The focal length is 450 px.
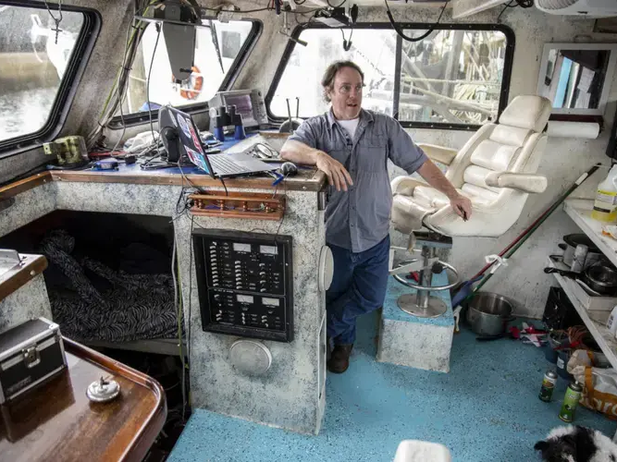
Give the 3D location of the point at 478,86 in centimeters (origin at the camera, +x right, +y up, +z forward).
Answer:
(136, 116, 363)

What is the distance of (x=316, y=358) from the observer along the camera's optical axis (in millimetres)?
2215

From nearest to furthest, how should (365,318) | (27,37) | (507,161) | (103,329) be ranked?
(27,37) → (103,329) → (507,161) → (365,318)

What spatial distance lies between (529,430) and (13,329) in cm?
252

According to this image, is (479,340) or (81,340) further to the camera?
(479,340)

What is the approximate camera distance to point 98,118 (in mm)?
2561

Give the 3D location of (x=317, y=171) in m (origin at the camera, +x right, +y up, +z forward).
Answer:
(0.04, 0.27, 2.06)

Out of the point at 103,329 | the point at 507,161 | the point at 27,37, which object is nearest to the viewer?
the point at 27,37

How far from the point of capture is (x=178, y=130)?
2.04 metres

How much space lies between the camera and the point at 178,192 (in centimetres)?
205

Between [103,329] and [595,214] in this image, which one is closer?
[103,329]

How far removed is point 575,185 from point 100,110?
3.32m

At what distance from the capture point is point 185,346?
2548mm

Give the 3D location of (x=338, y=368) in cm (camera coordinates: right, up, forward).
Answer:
(19, -87, 289)

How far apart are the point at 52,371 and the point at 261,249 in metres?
0.95

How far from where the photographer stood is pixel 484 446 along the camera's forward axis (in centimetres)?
237

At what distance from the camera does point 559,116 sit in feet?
11.1

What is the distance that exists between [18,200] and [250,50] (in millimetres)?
2276

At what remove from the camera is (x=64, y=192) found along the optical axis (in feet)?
7.14

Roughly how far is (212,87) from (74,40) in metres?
1.61

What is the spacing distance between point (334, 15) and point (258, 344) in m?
2.32

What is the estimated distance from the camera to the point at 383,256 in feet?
8.70

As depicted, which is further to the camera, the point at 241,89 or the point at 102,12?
the point at 241,89
